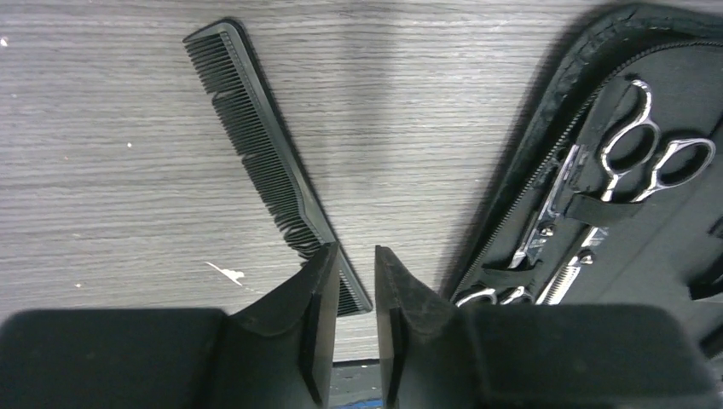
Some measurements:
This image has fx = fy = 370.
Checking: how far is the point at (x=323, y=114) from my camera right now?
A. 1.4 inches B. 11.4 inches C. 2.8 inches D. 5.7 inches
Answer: D. 5.7 inches
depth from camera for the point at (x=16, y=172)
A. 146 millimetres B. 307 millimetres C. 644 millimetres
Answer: A. 146 millimetres
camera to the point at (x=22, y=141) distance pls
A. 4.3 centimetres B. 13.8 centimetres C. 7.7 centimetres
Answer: B. 13.8 centimetres
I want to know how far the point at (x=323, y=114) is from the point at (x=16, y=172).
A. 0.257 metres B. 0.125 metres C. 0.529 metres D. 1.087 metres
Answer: B. 0.125 metres
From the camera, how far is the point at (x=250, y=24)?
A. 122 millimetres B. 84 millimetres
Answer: A. 122 millimetres
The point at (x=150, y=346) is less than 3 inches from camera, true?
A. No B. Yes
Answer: B. Yes
